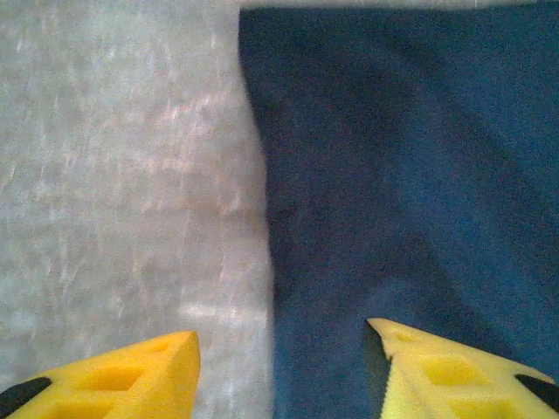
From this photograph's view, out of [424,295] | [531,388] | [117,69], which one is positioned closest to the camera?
[531,388]

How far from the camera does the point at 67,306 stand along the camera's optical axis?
7.03 inches

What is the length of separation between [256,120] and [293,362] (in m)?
0.138

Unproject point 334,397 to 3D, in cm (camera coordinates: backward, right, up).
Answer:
(-20.6, 3.6, -11.3)

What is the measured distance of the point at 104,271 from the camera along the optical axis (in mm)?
176

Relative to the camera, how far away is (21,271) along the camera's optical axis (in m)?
0.172

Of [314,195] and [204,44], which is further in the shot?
[314,195]

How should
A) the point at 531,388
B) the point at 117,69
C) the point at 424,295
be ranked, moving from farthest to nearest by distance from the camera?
the point at 424,295 > the point at 117,69 > the point at 531,388

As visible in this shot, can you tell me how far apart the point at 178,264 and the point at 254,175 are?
0.061 m

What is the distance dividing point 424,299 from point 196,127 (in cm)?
15.7

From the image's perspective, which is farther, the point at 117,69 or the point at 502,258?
the point at 502,258

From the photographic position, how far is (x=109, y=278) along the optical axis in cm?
17.7

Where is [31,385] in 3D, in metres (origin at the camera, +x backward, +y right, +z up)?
(-0.063, -0.045, -0.033)

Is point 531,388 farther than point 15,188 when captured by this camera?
No

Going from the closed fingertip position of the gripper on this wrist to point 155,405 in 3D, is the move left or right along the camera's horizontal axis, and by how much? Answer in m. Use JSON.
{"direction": "left", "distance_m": 0.024}

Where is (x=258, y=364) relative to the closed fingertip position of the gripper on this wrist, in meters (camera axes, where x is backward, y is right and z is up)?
(-0.104, -0.011, -0.054)

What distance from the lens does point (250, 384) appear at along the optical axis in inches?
7.89

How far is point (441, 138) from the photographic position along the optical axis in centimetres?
17.6

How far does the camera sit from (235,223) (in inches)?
6.99

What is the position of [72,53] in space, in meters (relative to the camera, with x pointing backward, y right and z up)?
(-0.152, -0.091, 0.070)

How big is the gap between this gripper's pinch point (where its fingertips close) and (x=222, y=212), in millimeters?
93

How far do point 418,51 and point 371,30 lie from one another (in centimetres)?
2.6

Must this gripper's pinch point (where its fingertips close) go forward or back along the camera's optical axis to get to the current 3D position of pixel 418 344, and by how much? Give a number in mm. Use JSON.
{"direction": "back", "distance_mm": 19}

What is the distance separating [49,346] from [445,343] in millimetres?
197

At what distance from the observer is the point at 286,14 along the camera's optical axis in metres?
0.155

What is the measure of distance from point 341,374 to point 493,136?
0.158 meters

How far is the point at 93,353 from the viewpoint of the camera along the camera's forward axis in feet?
0.610
